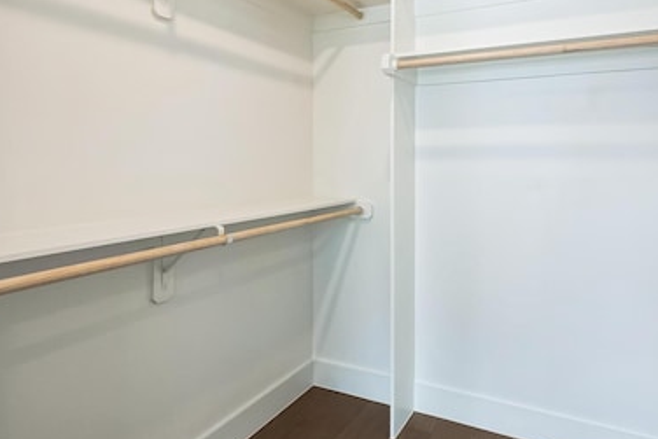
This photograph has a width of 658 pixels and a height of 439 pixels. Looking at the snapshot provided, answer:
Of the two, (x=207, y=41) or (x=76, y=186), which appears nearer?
(x=76, y=186)

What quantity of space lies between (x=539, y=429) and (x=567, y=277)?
0.73m

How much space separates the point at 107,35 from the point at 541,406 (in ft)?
7.88

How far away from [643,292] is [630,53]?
40.3 inches

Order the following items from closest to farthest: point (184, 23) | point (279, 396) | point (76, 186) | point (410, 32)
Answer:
point (76, 186) < point (184, 23) < point (410, 32) < point (279, 396)

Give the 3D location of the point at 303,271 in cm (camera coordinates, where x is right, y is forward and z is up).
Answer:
(-13, 248, -28)

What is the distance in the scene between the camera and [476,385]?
7.06 feet

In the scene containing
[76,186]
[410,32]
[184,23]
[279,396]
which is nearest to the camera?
[76,186]

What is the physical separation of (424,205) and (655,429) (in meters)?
1.36

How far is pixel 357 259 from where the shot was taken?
2.42m

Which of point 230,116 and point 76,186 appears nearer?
point 76,186

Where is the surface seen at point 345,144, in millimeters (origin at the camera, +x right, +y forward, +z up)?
(110, 2342, 457)

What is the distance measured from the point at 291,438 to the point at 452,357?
881 mm

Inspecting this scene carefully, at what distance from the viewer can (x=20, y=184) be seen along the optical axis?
4.07 feet

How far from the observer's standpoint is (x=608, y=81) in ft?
5.37

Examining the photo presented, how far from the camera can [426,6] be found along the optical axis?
1973mm

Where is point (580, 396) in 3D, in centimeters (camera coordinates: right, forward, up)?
(116, 191, -79)

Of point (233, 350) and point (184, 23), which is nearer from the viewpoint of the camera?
point (184, 23)

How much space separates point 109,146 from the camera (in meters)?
1.44

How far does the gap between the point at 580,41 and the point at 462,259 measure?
3.76 feet

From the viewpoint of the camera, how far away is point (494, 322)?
6.80 ft

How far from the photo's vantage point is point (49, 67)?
1257 millimetres

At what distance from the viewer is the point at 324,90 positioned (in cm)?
235
